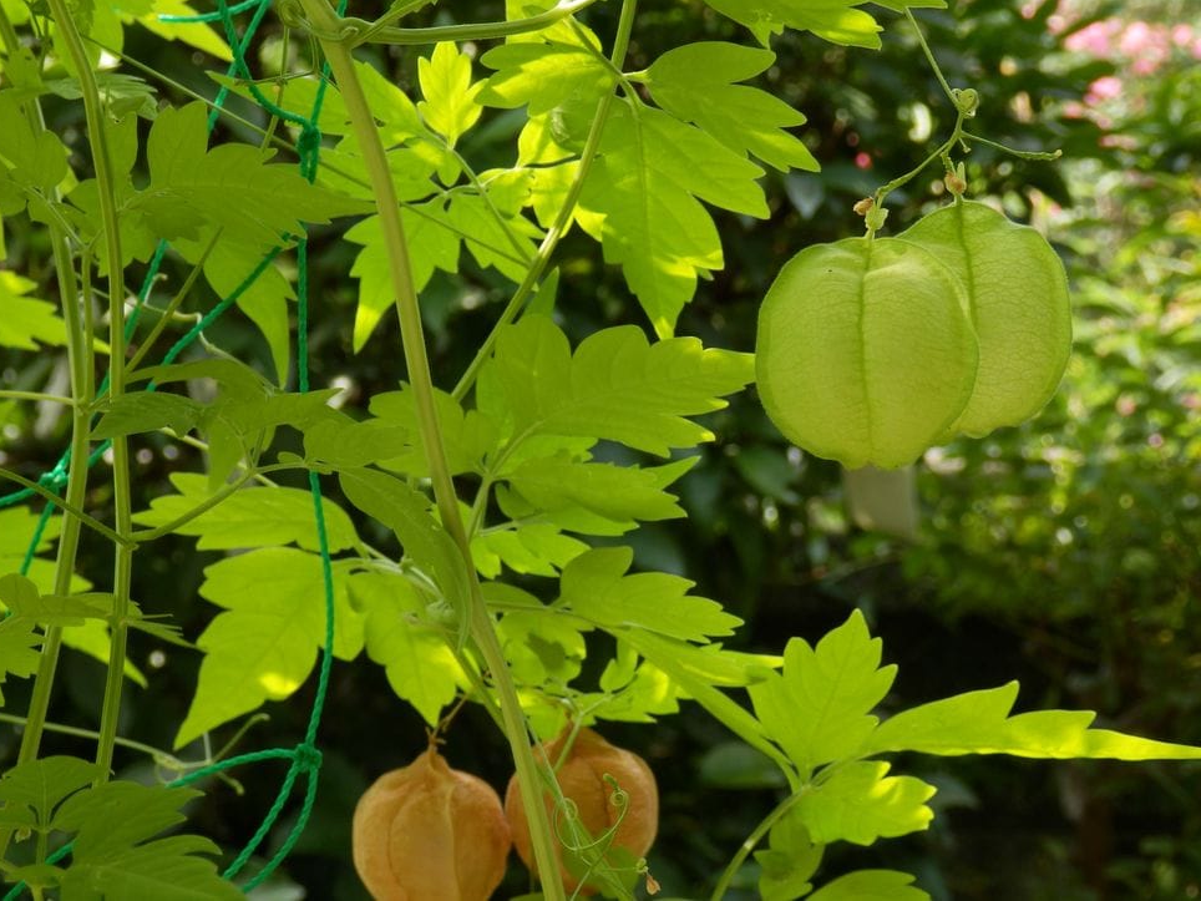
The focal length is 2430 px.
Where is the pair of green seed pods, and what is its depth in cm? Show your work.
Position in the image: (915, 335)
Opposite edges: (761, 386), (1064, 286)
Apparent span = √((1064 - 761)² + (386 - 286)²) = 319 px
Actual span ≈ 4.2 cm
Depth = focal length · actual span / apparent span = 2430 · 4.2 / 319 = 32.0 cm
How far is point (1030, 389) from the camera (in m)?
0.32
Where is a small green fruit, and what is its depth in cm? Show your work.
Position in the image: (1002, 309)
Opposite edges: (978, 204), (1029, 416)
Apparent span = √((1029 - 978)² + (416 - 204)²) = 218 px
Actual span ≈ 2.9 cm
Depth = focal length · actual span / apparent span = 2430 · 2.9 / 218 = 32.3 cm
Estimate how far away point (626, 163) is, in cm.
38.4
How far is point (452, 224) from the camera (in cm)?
42.2
